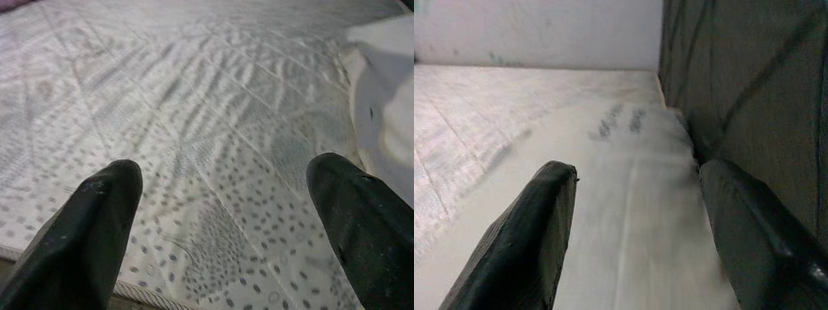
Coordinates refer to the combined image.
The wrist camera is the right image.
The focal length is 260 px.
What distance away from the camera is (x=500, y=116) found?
806 mm

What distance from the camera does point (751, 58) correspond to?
0.833ft

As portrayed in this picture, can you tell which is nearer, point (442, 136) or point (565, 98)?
point (442, 136)

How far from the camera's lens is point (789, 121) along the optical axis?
19.0 cm

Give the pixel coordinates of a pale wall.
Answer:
(536, 33)

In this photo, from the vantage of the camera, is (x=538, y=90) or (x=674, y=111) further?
(x=538, y=90)

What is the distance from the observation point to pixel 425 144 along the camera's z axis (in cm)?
66.1

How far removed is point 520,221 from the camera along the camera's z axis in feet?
0.207

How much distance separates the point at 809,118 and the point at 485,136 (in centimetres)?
71.6

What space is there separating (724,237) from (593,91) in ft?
3.120

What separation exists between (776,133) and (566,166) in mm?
179

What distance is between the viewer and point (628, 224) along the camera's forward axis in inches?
9.23

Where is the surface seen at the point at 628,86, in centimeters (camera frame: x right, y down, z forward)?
(2.7, -26.0, 103.9)

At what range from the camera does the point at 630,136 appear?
36.5 cm

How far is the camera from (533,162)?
0.325 meters

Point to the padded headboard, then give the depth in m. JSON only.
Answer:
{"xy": [751, 96], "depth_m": 0.250}

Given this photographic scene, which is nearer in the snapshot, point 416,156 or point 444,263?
point 444,263

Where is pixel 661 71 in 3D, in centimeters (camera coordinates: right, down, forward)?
(16.5, -33.6, 108.3)

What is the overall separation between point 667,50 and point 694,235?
2.596ft

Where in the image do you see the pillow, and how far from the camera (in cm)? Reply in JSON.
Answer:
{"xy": [627, 219], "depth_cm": 23.8}
